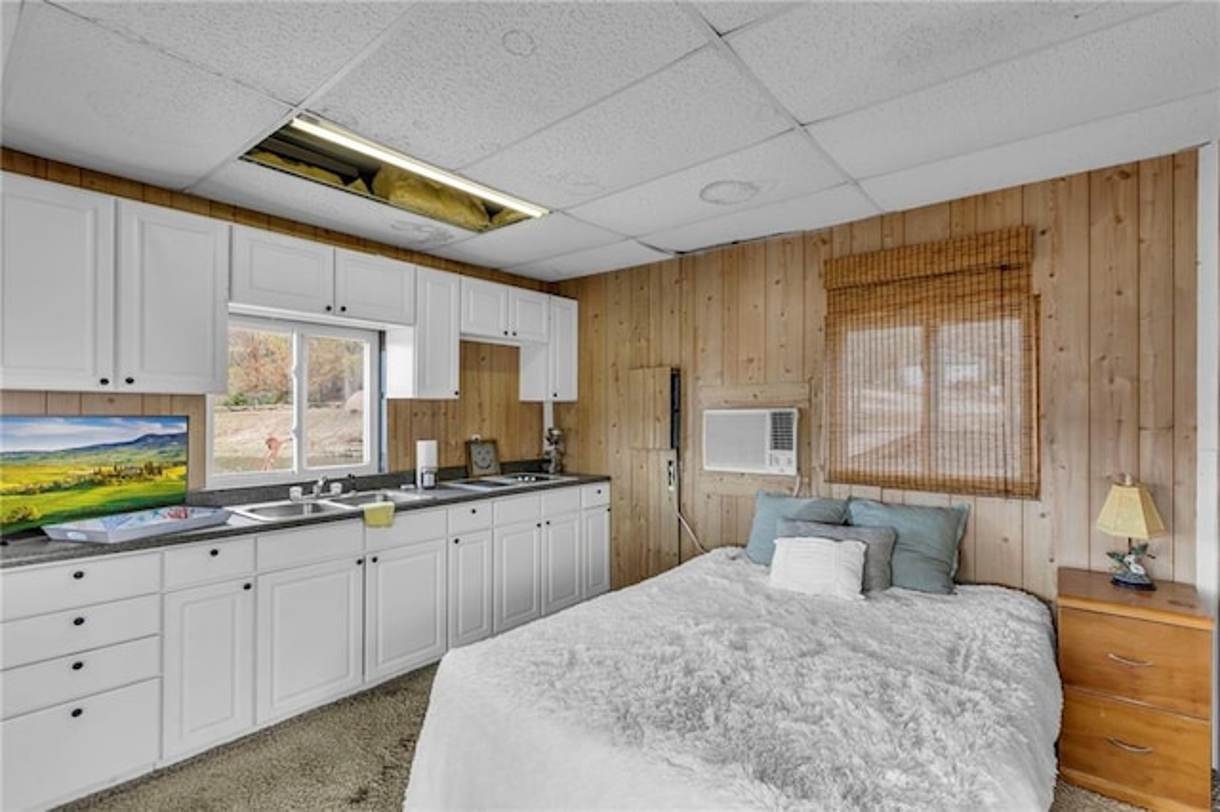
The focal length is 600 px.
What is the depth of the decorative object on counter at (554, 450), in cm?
465.6
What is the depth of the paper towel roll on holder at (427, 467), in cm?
373.6
